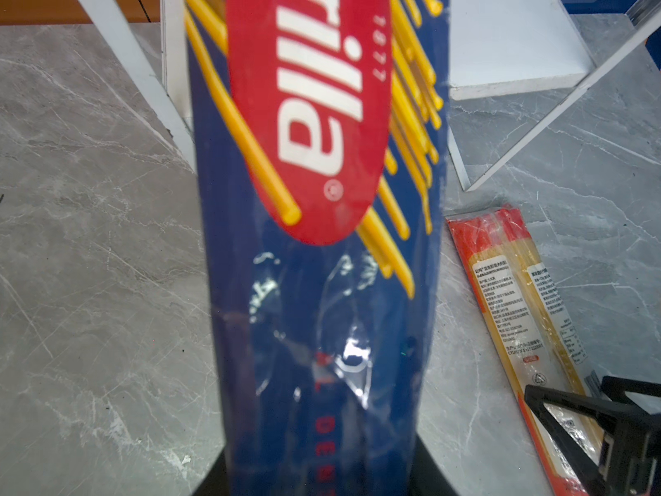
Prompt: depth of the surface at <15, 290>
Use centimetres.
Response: ~27.5 cm

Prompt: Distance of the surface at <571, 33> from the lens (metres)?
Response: ~0.207 m

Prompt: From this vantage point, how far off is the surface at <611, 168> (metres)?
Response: ~0.382 m

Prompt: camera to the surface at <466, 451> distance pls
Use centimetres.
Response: ~27.3 cm

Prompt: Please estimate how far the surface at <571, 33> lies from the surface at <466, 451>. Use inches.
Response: ~13.4 in

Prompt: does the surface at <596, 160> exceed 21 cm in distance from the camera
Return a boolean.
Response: True

